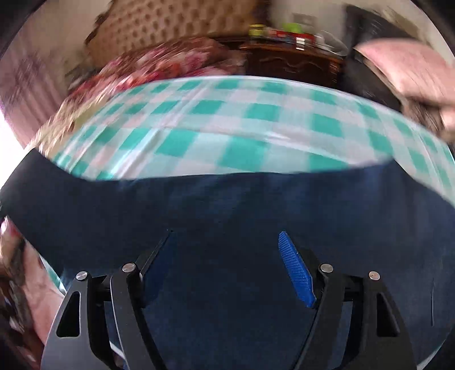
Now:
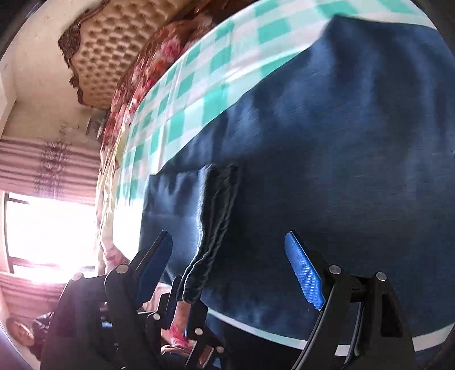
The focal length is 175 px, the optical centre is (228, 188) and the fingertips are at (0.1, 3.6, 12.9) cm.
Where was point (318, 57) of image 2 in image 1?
[371, 184]
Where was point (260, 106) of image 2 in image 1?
[311, 196]
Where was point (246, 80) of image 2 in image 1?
[292, 157]
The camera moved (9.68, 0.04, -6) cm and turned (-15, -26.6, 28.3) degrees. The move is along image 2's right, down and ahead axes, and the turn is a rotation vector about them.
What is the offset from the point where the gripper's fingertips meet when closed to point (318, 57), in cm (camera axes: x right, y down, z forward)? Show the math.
Match in image 1: (371, 184)
Lens distortion: too large to triangulate
Depth: about 11.3 cm
Right of the camera: about 8.4 cm
Down from the camera: about -12.1 cm
From the fingertips = (right, down, depth) - fingertips = (8.4, -12.1, 11.3) - (0.1, 3.6, 12.9) = (8.3, -15.7, -1.6) cm
Between the fingers? no
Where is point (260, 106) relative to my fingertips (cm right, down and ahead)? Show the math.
Match in image 1: (311, 196)
Lens distortion: small
Corrected for the turn = (311, 196) rotated by (15, 26.6, -28.3) degrees = (435, 52)
Disparity in x = 435 - 260 = 175 px
Pixels from centre = 435 - 228 = 207 px
Depth = (focal length * move right - pixels from centre * move ahead) / disparity = (175 * 9.68 - 207 * (-6)) / 175 = (1694 - (-1242)) / 175 = 2936 / 175 = 16.8 cm
Right of the camera: about 3.3 cm
Down from the camera: about -8.6 cm
From the fingertips = (right, down, depth) - fingertips = (3.3, -8.6, 16.8) - (0.1, 3.6, 12.9) = (3.2, -12.2, 3.9) cm
Between the fingers? no
